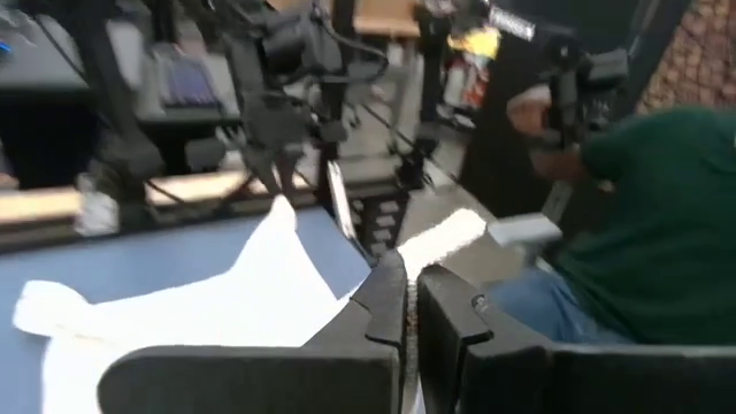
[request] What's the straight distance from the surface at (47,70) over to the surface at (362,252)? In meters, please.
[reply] 0.838 m
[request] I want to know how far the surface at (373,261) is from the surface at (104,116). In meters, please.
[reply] 0.510 m
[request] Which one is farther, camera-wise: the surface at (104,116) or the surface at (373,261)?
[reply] the surface at (373,261)
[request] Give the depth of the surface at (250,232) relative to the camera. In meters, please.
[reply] 0.754 m
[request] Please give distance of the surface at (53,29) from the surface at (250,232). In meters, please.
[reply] 0.427 m
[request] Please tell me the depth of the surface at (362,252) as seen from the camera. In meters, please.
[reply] 0.766 m
